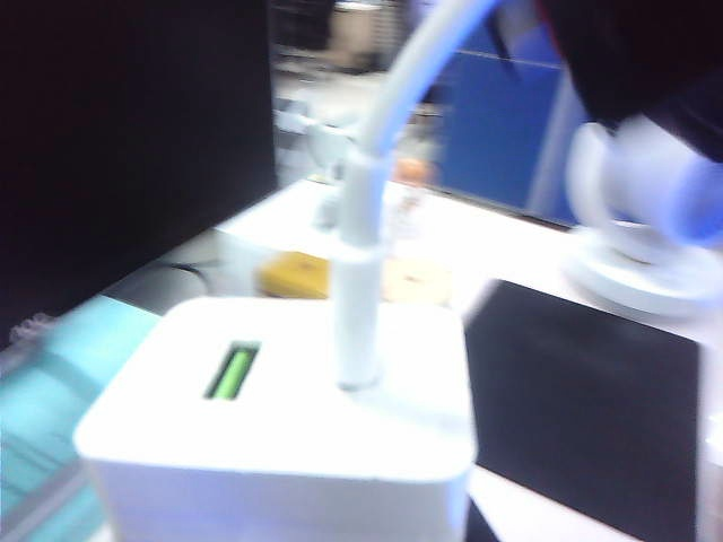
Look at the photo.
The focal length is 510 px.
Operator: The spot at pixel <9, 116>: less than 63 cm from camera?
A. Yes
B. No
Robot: A.
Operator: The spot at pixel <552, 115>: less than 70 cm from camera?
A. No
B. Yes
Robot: A.
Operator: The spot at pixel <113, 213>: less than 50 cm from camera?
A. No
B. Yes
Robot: B.
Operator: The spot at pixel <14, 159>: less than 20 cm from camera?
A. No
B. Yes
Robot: A.
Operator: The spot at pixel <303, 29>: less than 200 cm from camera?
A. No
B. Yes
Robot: A.
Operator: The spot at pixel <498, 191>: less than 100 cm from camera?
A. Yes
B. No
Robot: B.
